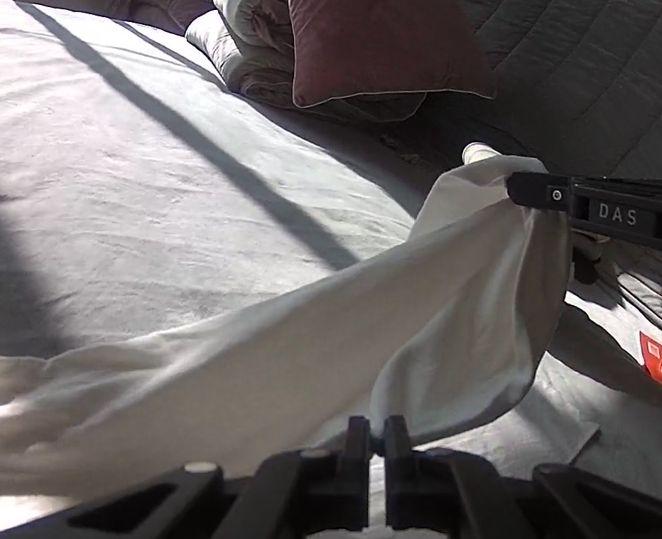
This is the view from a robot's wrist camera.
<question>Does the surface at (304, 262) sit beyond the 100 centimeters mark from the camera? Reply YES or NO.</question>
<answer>NO</answer>
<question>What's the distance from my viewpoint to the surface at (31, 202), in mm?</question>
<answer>370 millimeters</answer>
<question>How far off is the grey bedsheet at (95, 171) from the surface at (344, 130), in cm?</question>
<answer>75.2 centimeters</answer>
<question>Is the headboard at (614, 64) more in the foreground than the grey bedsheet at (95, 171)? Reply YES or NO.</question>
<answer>NO</answer>
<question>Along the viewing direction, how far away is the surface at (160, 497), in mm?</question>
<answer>84 millimeters</answer>
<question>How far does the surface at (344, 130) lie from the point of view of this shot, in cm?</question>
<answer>113.9 centimeters</answer>
